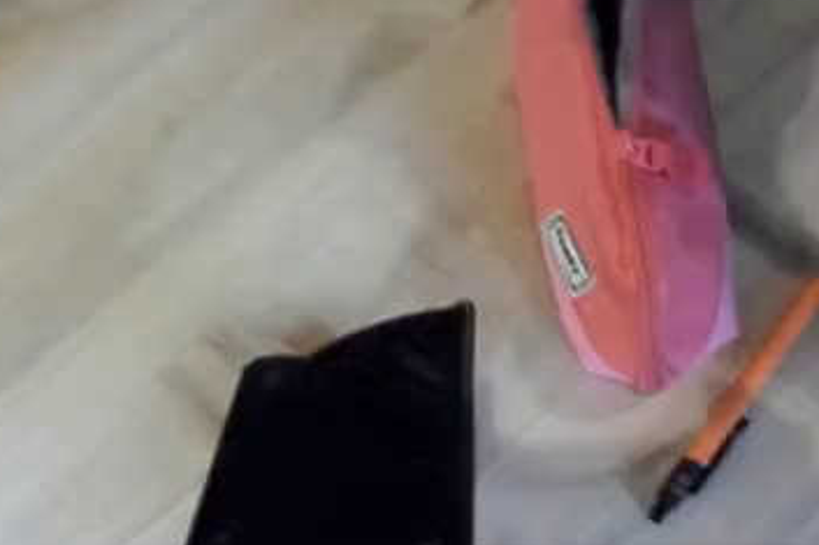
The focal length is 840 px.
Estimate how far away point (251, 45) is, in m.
0.45
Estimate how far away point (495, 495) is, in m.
0.39
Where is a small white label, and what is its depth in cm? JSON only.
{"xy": [564, 251], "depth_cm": 37.2}
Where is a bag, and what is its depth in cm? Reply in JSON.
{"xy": [627, 172], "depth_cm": 33.2}
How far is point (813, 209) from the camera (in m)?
0.42
